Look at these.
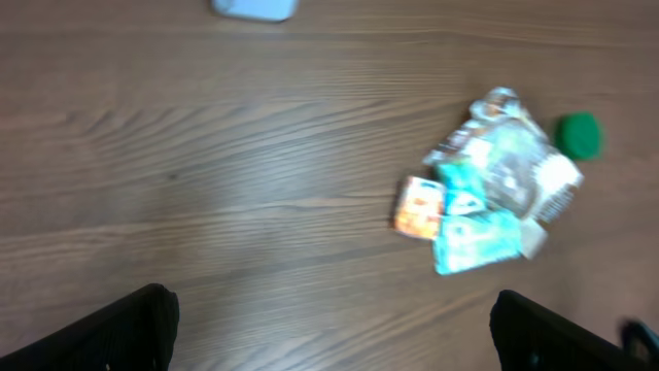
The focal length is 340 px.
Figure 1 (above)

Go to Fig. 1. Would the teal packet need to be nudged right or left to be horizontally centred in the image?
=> left
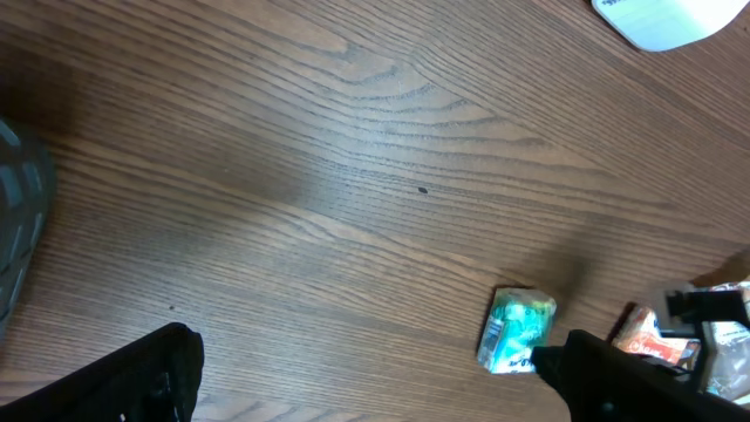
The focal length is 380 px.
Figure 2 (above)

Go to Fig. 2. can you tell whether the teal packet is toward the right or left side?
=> right
